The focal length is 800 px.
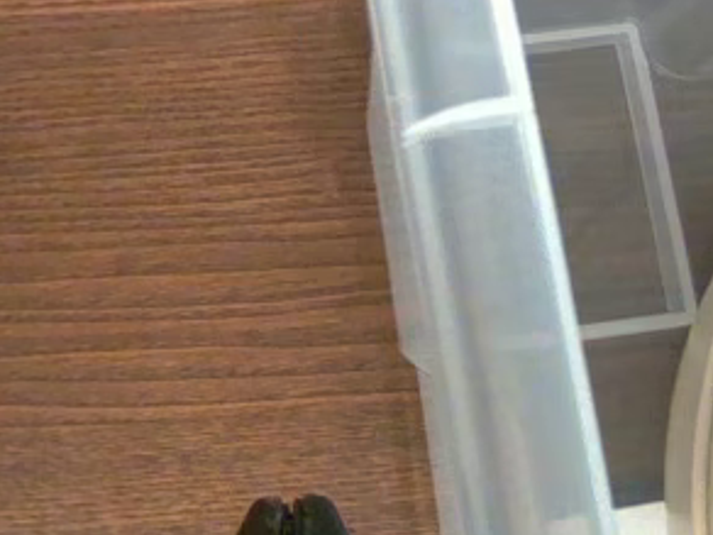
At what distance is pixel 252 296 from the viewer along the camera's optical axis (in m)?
0.197

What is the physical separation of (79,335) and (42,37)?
0.079m

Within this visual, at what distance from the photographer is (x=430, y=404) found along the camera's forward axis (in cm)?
19.2

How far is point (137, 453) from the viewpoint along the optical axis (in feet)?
0.621

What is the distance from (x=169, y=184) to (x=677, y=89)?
13.4 cm

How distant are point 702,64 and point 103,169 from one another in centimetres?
15.9

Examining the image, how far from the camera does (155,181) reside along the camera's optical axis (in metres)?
0.199

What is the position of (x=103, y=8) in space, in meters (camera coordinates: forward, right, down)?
(0.204, -0.067, -0.068)

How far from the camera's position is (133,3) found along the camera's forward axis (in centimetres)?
20.6

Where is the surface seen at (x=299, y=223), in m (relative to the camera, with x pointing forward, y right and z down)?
(0.200, -0.015, -0.011)

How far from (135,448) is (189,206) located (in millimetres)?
61

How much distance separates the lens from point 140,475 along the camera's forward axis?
18.8cm

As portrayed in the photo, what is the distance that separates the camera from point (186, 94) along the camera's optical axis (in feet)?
0.667

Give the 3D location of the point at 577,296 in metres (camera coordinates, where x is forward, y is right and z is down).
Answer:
(0.203, 0.055, 0.007)

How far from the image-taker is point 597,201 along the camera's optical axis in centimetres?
20.7

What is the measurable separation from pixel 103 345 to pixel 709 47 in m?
0.175

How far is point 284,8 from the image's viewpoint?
20.8cm

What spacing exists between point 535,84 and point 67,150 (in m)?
0.123
